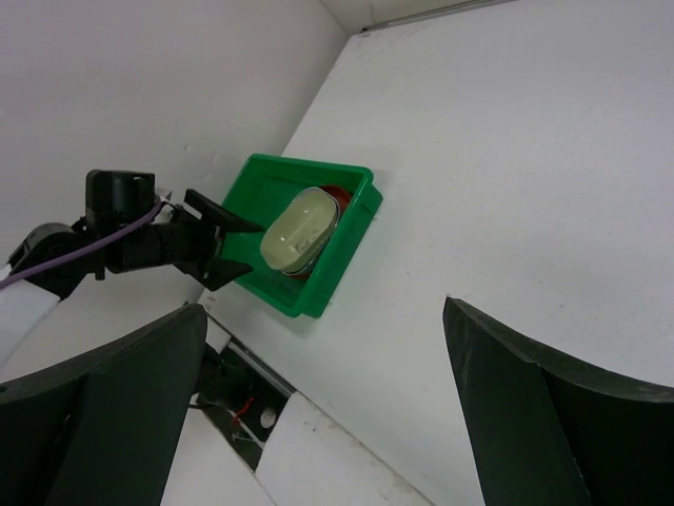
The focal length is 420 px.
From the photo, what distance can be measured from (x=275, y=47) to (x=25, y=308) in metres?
0.72

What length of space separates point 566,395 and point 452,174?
1.800ft

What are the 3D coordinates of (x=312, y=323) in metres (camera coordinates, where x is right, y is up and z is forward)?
(-0.041, -0.102, 0.634)

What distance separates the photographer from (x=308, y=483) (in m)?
0.52

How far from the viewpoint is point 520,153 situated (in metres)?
0.53

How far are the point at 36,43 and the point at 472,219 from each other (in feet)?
2.35

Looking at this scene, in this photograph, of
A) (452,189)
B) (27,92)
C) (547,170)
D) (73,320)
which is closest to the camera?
(547,170)

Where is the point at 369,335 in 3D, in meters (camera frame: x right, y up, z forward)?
(0.040, -0.106, 0.558)

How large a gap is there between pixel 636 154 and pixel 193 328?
491 millimetres

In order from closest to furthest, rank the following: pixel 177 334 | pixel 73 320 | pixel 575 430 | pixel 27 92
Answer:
pixel 575 430, pixel 177 334, pixel 27 92, pixel 73 320

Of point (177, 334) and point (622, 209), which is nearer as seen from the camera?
point (177, 334)

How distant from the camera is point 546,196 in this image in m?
0.48

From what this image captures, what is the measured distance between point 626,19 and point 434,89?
0.873 feet

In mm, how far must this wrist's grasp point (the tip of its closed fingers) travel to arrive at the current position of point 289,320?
532

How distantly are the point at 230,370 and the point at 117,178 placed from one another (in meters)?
0.33

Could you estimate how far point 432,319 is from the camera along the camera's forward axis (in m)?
0.51

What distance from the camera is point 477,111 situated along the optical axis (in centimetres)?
60.7

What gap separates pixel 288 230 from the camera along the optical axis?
0.67 m

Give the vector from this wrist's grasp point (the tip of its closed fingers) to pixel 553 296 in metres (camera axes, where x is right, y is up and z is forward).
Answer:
(0.228, -0.023, 0.280)

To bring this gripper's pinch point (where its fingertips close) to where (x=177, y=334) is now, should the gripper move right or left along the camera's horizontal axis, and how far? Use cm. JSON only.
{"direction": "left", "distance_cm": 4.2}

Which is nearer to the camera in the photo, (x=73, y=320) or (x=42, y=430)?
(x=42, y=430)

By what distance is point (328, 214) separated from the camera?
0.63 meters

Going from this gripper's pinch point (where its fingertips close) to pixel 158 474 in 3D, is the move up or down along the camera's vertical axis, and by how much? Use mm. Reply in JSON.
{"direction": "down", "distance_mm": 38}

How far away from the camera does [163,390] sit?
4.41 inches

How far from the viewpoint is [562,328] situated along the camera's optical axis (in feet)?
1.35

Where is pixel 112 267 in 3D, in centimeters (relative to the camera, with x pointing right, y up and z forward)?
(-23.7, -1.2, 43.2)

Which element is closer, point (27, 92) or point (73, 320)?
point (27, 92)
